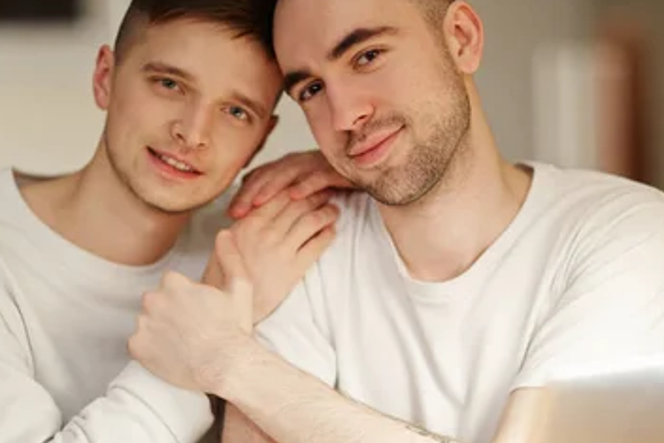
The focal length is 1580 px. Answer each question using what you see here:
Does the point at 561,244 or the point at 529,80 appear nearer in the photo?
the point at 561,244

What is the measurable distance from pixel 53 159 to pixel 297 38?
3.00m

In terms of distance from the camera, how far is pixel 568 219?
65.3 inches

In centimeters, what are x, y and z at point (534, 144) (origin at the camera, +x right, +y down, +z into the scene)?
(35, -13, 278)

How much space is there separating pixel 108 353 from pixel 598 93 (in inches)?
89.2

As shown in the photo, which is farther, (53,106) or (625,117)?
(53,106)

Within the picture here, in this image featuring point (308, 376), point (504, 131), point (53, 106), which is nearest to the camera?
point (308, 376)

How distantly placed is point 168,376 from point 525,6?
201cm

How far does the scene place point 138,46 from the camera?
176 centimetres

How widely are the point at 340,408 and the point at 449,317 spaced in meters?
0.22

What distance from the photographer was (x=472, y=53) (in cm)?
175

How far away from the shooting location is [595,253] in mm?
1608

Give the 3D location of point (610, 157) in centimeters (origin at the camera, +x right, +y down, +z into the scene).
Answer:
(61, -14, 350)

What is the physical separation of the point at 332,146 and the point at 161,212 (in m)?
0.22

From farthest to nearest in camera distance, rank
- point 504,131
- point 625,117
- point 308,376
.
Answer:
1. point 625,117
2. point 504,131
3. point 308,376

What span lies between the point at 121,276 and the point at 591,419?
74 centimetres

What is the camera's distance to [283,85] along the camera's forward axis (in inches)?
68.6

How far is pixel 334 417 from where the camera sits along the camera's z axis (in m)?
1.49

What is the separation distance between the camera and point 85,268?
1733mm

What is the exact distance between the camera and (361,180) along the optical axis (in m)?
1.66

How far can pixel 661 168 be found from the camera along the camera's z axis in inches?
145

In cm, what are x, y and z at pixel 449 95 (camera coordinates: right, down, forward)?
(13, -13, 169)

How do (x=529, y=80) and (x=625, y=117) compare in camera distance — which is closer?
(x=529, y=80)
